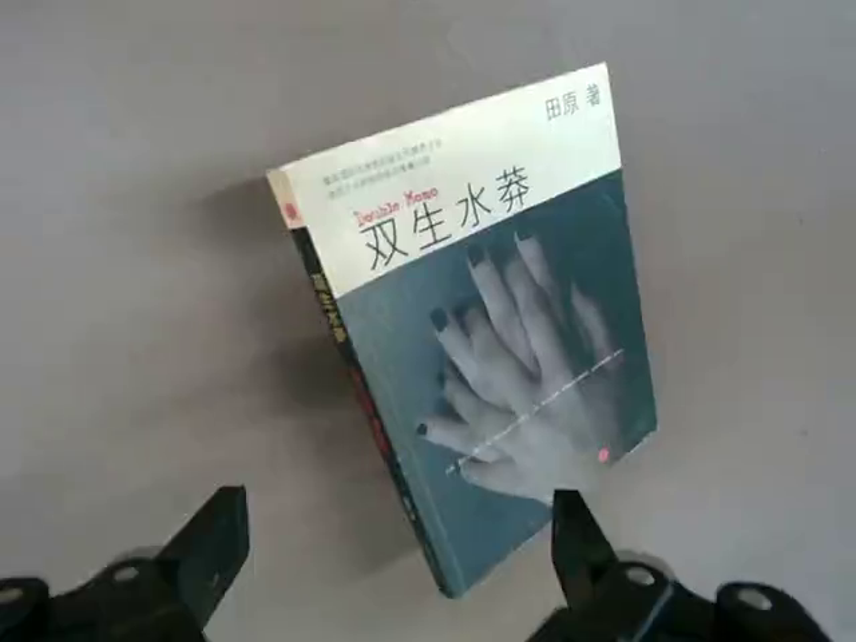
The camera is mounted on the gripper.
Measured left/right from the fingertips, the book located at <475, 314> sits 0.027 m right.
The approach-axis offset between the TCP and the book located at <475, 314> is 0.082 m.
For pointing at the book located at <475, 314>, the required shift in the wrist image is up.
